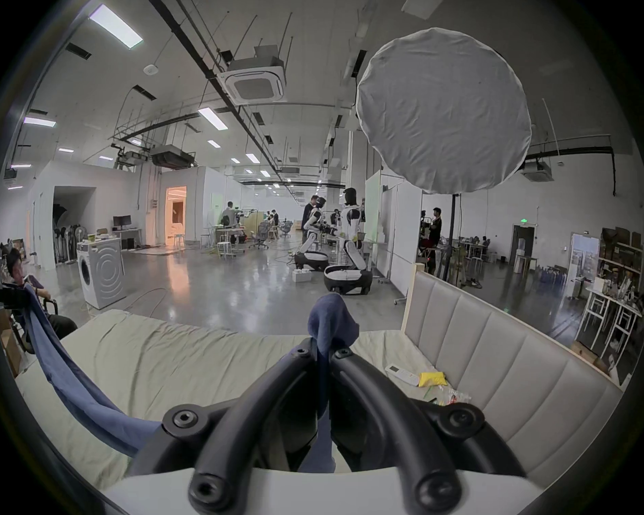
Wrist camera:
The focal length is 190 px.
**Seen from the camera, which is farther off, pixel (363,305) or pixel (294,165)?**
Pixel (294,165)

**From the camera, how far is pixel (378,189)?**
Around 11.5 feet

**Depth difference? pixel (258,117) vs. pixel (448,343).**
Around 15.8 feet

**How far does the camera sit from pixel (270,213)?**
Around 21.3 feet

